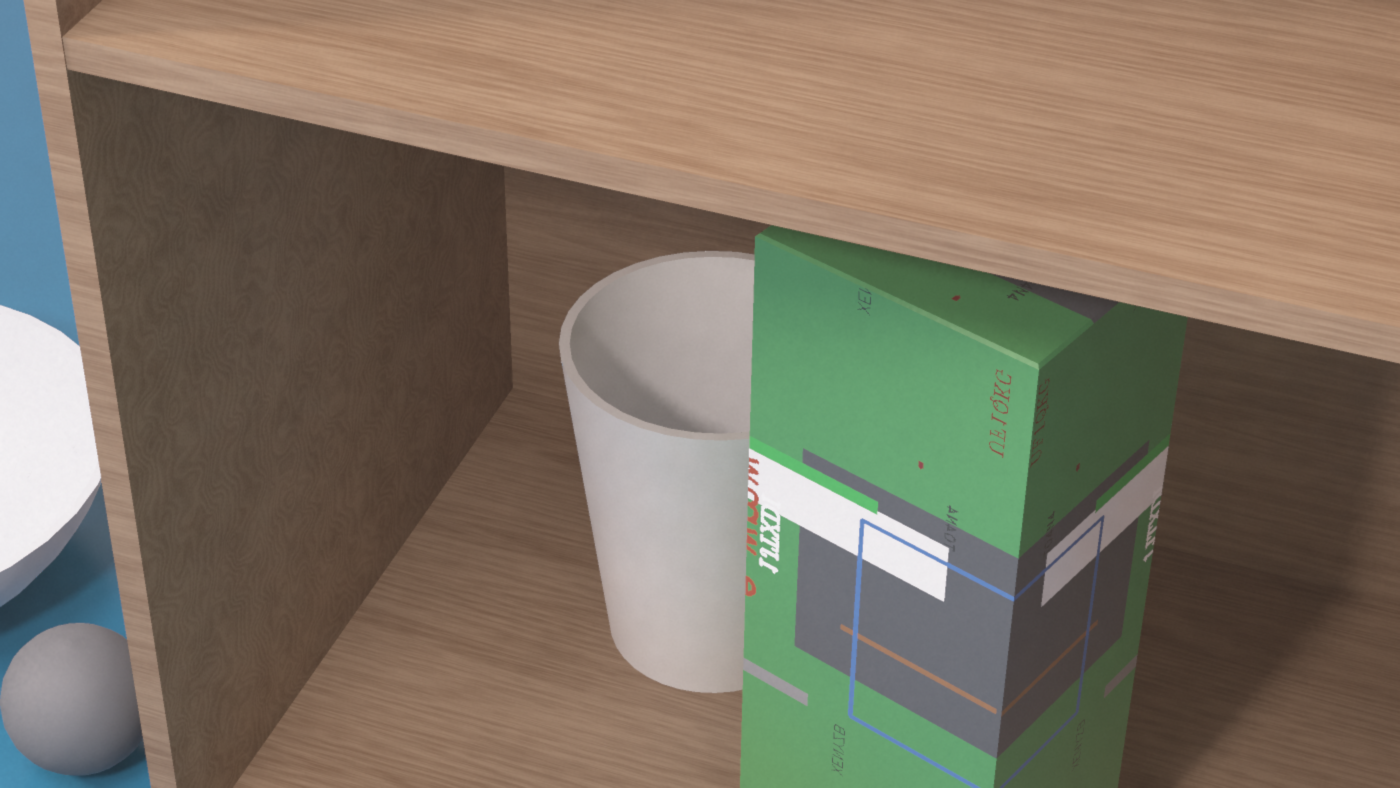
How much farther away does the ball at <72, 700> sit than point <95, 344>? Measure in inches. Round it. Digits only.
5
Tell me which of point <666, 673> and point <889, 447> sits nearer to the lens.
point <889, 447>
What's the z-distance of point <606, 688> from the camera? Measure in inches. Round it. Digits only.
32
Give the depth of point <638, 54> relative to the camera. Measure in inches. Round it. Digits only.
24
